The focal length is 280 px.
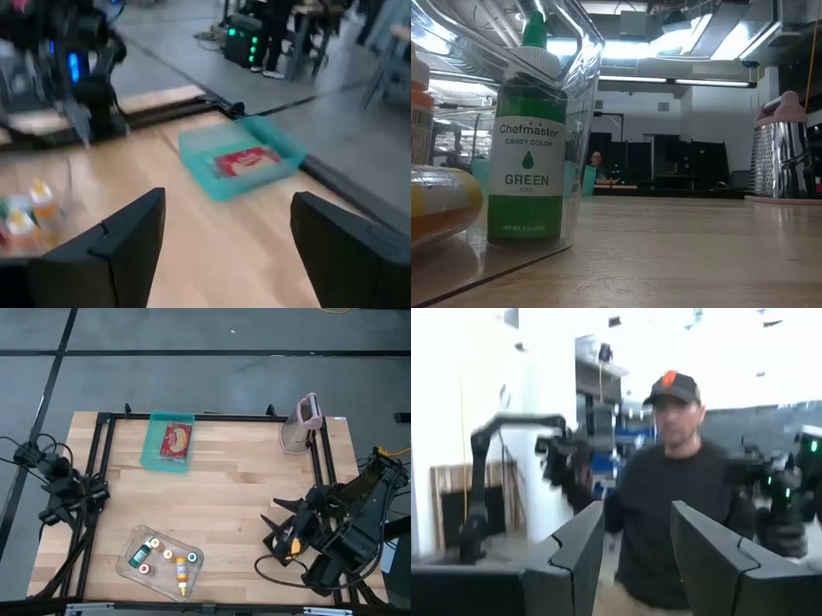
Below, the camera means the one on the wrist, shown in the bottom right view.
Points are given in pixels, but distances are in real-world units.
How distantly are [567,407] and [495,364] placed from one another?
992mm

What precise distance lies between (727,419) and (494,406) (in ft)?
11.659

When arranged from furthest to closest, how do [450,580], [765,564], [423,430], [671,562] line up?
1. [423,430]
2. [671,562]
3. [765,564]
4. [450,580]

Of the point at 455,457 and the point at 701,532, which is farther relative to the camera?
the point at 455,457

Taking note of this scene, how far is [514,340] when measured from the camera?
340.8 centimetres

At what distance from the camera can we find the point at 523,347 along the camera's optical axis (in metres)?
3.391

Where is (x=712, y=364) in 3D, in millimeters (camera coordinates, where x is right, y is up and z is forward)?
(1511, 1555, 4427)

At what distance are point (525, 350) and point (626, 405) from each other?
1833 millimetres

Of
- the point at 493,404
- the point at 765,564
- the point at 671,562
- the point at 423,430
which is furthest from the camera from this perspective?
the point at 493,404

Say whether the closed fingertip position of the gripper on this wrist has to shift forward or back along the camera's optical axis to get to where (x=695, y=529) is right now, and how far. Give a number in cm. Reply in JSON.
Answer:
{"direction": "back", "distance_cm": 2.9}

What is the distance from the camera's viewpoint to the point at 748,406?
440.6 centimetres

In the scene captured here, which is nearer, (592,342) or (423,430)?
(423,430)

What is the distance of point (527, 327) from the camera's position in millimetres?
3393

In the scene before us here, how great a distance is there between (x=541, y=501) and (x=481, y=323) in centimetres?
223.9

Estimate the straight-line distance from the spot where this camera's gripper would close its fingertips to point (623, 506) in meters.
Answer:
0.764

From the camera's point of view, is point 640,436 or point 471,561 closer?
point 471,561

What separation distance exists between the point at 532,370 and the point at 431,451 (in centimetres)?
150.7

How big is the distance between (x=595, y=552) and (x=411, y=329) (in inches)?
146.54

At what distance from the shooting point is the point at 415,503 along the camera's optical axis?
2920mm

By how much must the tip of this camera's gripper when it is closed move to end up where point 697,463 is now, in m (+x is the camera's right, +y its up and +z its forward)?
(0.226, 0.016, 0.699)

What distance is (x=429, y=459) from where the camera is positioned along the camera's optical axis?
118.59 inches

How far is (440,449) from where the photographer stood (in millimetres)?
3065

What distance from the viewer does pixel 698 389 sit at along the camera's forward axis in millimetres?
755

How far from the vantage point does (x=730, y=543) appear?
0.071 meters

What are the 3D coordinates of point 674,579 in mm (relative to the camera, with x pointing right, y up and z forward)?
(166, -340, 797)

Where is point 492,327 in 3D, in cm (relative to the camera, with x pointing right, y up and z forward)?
(-147.9, 160.9, 326.3)

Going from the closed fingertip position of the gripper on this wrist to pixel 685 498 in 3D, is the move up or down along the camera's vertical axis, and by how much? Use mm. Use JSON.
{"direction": "down", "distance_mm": 85}
